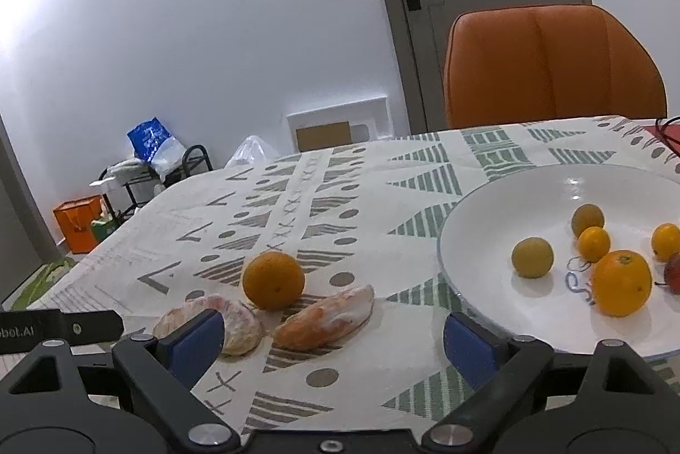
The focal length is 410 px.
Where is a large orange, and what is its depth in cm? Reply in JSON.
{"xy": [272, 277], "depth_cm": 28.3}
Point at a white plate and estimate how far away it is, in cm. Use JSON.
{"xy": [535, 202], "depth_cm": 29.5}
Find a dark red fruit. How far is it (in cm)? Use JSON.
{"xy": [679, 275], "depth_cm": 18.1}
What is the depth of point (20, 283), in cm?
218.2
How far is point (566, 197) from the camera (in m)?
0.29
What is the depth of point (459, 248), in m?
0.26
